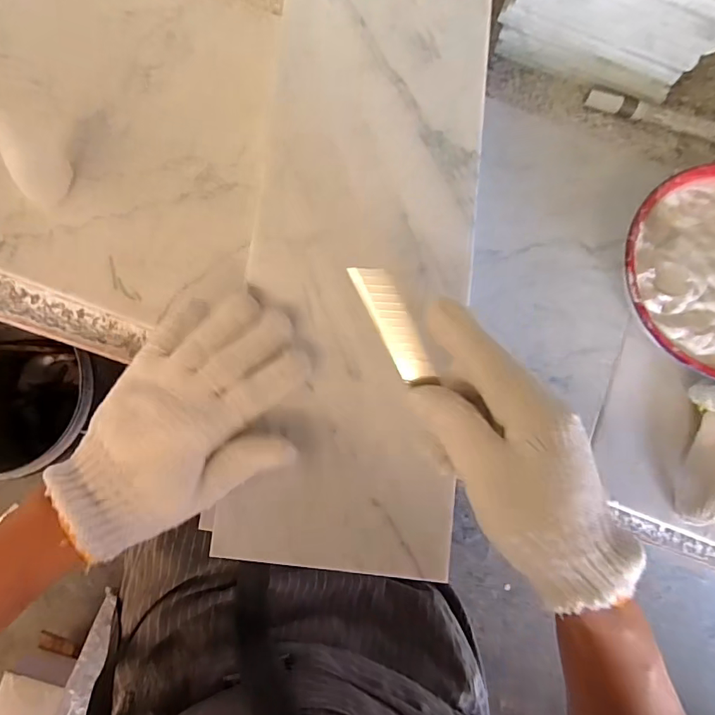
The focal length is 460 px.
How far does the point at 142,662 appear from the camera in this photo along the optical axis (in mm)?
359

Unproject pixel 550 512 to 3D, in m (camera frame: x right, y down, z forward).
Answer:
(0.085, 0.072, 0.217)

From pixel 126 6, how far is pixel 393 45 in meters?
0.251

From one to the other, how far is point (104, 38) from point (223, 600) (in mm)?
510

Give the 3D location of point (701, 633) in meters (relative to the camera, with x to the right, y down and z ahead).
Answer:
(0.902, 0.747, 1.290)

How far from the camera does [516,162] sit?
1.499 ft

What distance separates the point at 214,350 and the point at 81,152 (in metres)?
0.245

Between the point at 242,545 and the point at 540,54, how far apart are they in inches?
19.34

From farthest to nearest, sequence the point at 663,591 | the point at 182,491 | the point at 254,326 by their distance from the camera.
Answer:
the point at 663,591, the point at 254,326, the point at 182,491

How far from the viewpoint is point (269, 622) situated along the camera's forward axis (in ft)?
1.294

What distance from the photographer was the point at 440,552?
293mm

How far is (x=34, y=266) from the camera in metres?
0.356

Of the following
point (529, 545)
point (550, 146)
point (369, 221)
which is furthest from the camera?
point (550, 146)

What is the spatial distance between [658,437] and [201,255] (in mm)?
407

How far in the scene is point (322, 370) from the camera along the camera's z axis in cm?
30.4

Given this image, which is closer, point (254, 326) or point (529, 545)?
point (529, 545)

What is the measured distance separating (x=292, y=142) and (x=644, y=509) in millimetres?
397

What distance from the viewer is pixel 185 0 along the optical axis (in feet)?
1.421

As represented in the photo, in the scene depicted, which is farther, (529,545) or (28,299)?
(28,299)

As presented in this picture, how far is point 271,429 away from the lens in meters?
0.290

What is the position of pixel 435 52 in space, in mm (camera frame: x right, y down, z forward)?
(51, -217, 371)

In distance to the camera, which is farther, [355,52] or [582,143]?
[582,143]

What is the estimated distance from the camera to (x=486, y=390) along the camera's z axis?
0.800 feet
